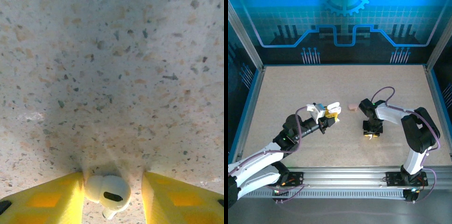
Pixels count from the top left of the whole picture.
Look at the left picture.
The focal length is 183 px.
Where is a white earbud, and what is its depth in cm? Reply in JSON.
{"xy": [106, 190], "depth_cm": 8.4}
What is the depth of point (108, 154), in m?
0.08
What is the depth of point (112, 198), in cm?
8.4
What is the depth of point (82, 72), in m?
0.06
